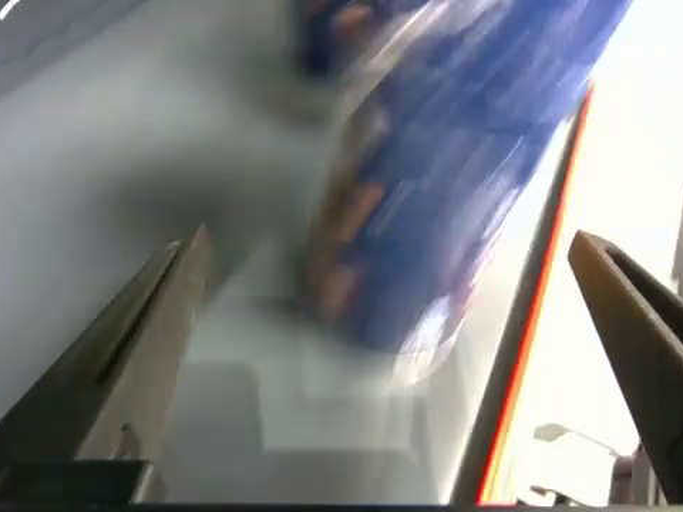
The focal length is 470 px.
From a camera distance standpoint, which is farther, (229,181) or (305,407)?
(229,181)

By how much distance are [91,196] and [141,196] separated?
2.4 cm

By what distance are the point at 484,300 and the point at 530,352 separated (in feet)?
0.098

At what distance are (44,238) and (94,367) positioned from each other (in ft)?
0.576

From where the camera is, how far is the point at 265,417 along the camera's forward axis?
18.0 cm

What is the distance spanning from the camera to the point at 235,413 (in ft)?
0.593

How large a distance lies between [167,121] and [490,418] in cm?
23.2

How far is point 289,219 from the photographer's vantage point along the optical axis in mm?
236

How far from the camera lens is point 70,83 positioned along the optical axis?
0.918 ft

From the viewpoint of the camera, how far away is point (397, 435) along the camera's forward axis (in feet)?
0.584

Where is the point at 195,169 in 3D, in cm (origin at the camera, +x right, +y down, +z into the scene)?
(-7.8, -4.6, 25.2)

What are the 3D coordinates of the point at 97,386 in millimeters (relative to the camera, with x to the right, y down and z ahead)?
(-39, 21, 76)

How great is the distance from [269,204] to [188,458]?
0.409 ft

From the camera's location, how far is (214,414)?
18.0 centimetres

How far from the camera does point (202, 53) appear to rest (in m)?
0.308

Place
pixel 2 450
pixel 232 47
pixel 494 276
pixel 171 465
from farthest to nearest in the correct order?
1. pixel 232 47
2. pixel 494 276
3. pixel 171 465
4. pixel 2 450

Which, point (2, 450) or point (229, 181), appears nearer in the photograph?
point (2, 450)

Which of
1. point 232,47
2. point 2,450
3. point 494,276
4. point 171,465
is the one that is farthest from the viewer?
point 232,47

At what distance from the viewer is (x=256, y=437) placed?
17.6 centimetres

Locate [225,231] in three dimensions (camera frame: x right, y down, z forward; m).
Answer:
(-0.057, -0.012, 0.230)

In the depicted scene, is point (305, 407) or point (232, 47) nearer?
point (305, 407)

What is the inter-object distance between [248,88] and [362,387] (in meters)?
0.200

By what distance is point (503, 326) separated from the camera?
0.680 feet
